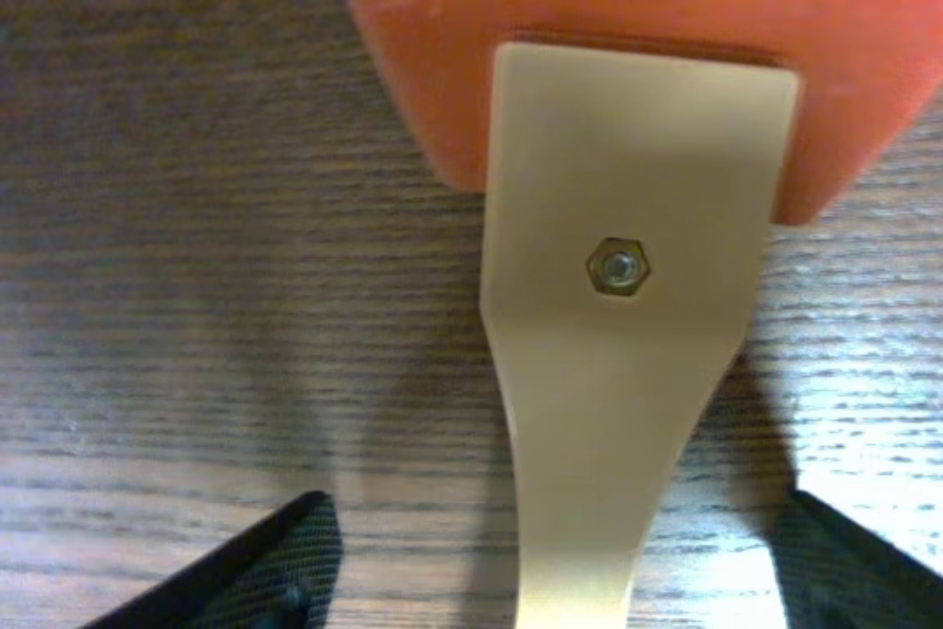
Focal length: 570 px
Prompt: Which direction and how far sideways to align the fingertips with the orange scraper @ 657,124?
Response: Relative to the jaws, the side-to-side position of the orange scraper @ 657,124 is 1.2 centimetres right.

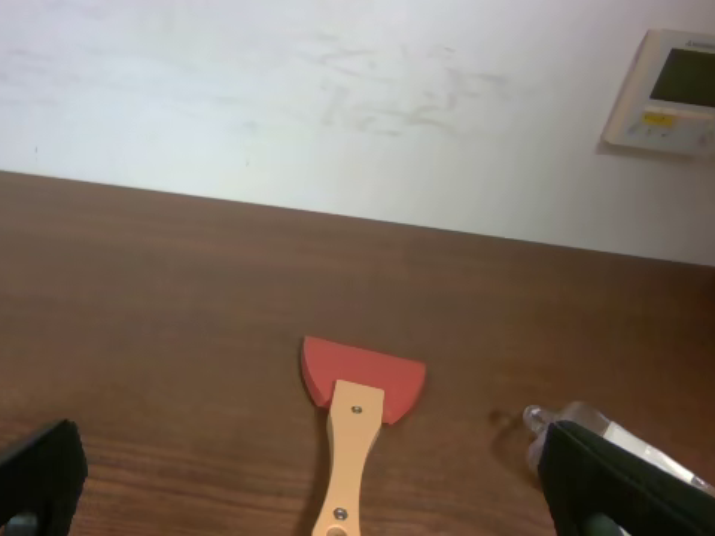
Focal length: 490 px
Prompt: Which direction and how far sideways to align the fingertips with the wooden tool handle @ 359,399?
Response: Relative to the jaws, the side-to-side position of the wooden tool handle @ 359,399 is 3.2 centimetres right.

